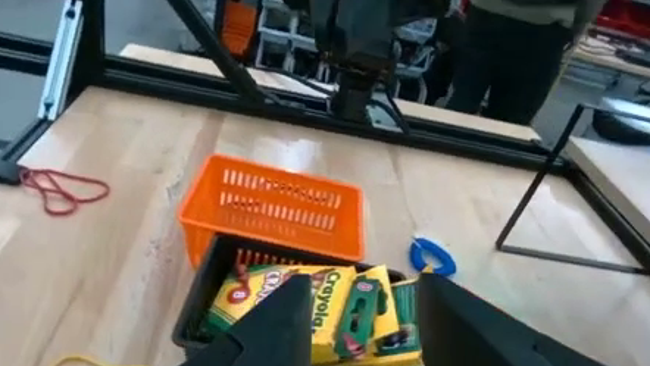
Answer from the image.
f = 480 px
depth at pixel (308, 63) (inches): 90.6
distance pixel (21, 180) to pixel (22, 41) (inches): 12.1
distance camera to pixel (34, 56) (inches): 24.7
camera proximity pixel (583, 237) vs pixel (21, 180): pixel (21, 180)
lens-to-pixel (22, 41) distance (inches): 25.4
